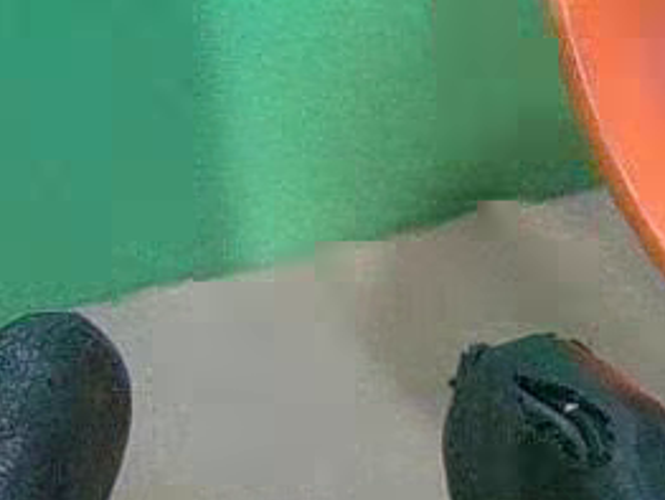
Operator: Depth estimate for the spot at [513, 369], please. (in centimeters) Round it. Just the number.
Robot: 9
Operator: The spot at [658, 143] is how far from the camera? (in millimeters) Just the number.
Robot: 218
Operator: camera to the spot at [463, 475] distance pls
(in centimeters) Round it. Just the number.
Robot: 10
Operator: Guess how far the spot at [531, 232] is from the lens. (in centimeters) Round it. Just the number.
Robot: 43
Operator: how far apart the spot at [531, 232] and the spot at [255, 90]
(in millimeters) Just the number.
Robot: 126
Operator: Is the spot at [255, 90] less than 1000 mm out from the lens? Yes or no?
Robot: Yes
